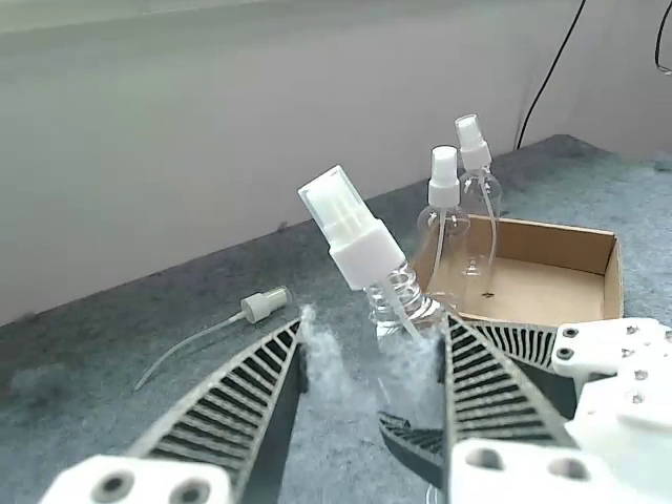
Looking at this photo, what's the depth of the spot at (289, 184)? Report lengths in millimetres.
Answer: about 539 mm
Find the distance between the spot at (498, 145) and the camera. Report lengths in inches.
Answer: about 27.2 in
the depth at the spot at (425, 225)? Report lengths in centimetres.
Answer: about 36.7 cm
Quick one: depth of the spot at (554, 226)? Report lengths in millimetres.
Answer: about 430 mm
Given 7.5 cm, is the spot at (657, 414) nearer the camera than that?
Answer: nope
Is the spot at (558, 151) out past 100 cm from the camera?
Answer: nope
